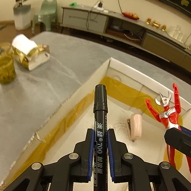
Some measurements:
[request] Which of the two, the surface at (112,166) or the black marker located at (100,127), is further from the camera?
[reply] black marker located at (100,127)
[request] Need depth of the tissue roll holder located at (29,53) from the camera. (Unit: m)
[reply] 0.337
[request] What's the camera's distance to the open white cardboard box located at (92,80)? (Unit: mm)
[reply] 216
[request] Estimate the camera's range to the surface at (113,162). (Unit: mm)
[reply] 73
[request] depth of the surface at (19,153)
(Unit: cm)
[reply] 20.2
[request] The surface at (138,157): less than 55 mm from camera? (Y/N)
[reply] N.
